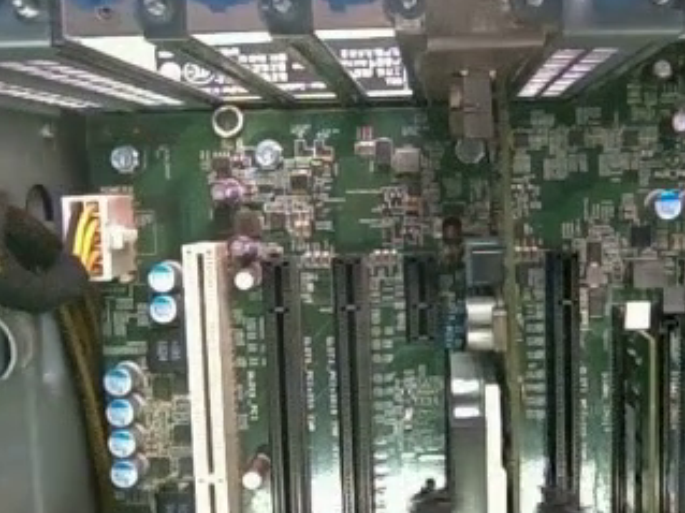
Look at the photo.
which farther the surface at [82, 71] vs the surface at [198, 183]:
the surface at [198, 183]
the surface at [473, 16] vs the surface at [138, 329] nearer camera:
the surface at [473, 16]
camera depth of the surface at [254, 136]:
0.249 m
